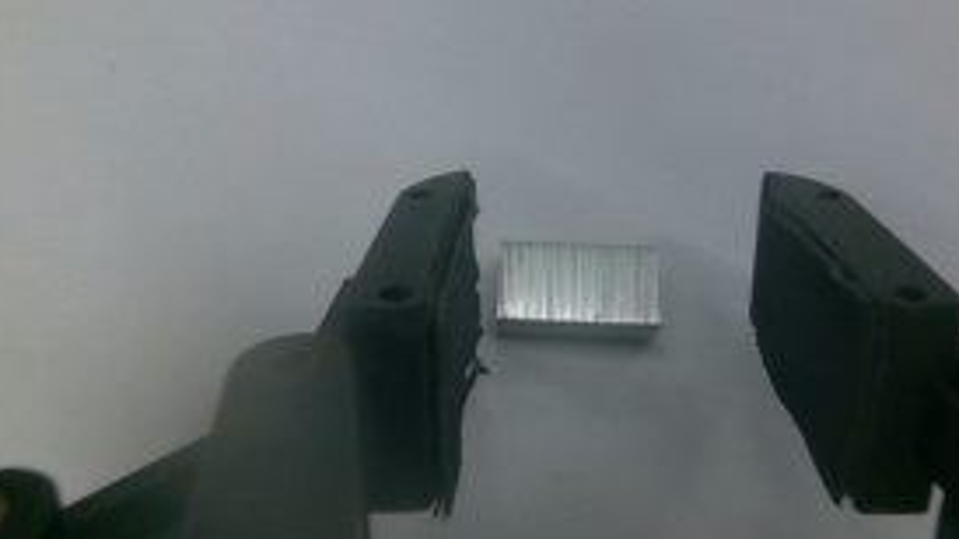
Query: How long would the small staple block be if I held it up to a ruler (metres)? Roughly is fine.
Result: The physical length of the small staple block comes to roughly 0.02 m.
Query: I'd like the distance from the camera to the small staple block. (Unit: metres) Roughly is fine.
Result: Measured from the camera, the small staple block is 0.11 m away.
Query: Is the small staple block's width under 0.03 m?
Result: Yes
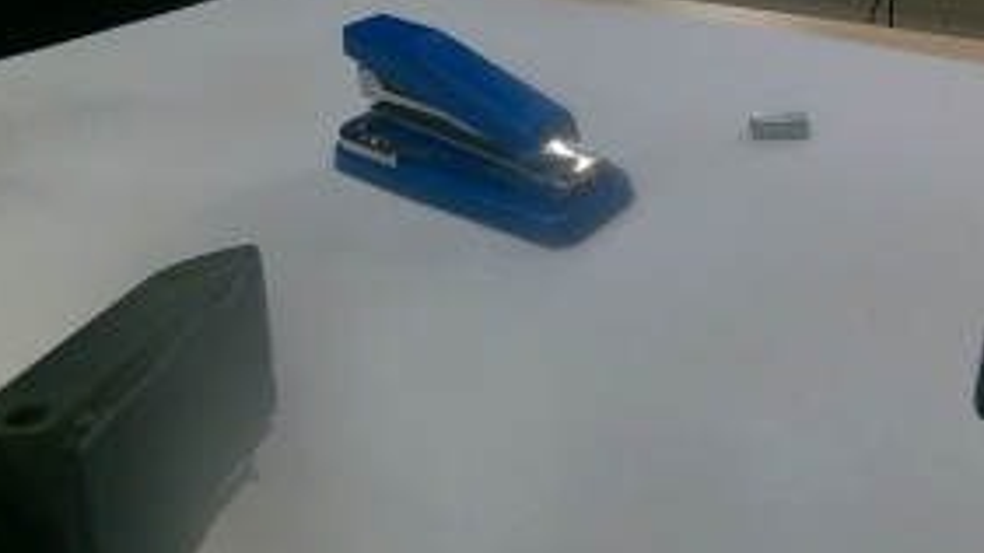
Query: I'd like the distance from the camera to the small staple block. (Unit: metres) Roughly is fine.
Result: Measured from the camera, the small staple block is 0.33 m away.
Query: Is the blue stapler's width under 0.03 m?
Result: No
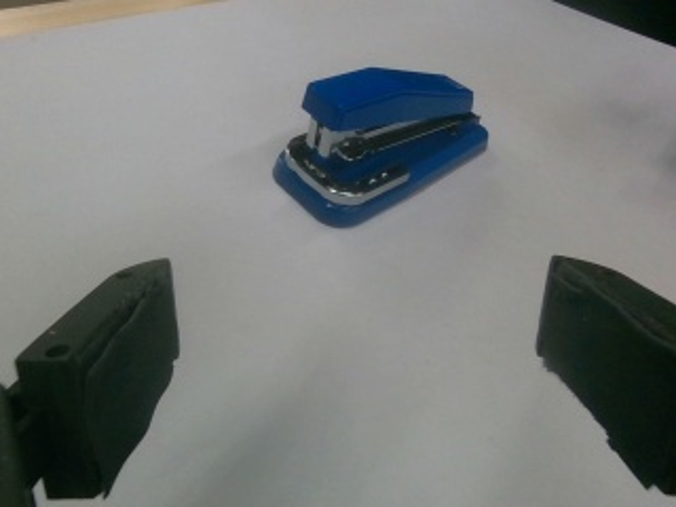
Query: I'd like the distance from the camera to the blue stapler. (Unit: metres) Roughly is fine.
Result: Measured from the camera, the blue stapler is 0.24 m away.
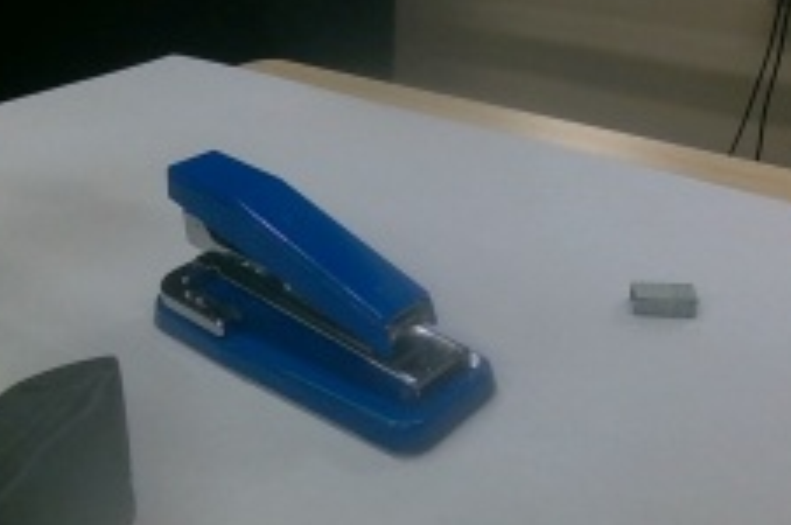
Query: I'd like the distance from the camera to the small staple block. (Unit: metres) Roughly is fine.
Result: Measured from the camera, the small staple block is 0.29 m away.
